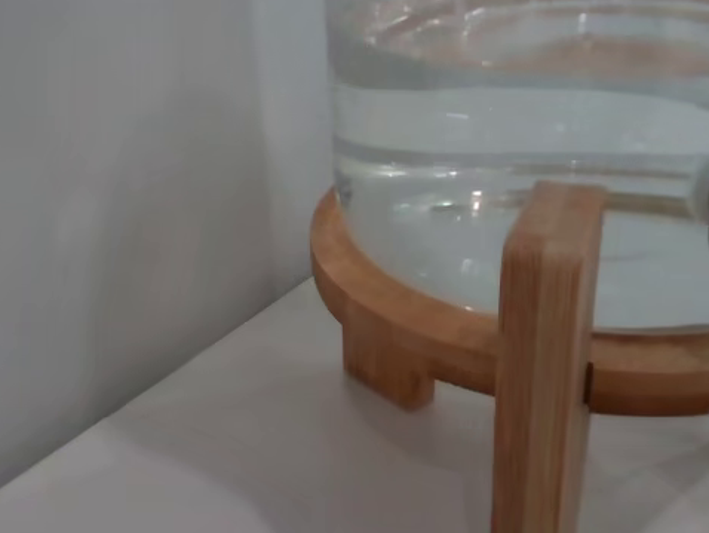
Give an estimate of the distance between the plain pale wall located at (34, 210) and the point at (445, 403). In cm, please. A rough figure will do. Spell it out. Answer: Seventeen centimetres.
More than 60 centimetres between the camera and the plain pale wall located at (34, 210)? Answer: No.
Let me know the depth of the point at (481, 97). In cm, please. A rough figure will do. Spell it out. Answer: Twenty centimetres.
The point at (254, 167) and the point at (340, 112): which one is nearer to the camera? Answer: The point at (340, 112).
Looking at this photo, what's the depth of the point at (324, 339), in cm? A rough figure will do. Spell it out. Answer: Forty centimetres.
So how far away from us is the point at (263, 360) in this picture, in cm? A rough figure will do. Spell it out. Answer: Thirty-nine centimetres.
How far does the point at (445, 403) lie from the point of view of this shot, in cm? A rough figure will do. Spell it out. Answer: Thirty-six centimetres.
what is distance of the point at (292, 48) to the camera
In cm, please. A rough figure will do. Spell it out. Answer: Forty centimetres.
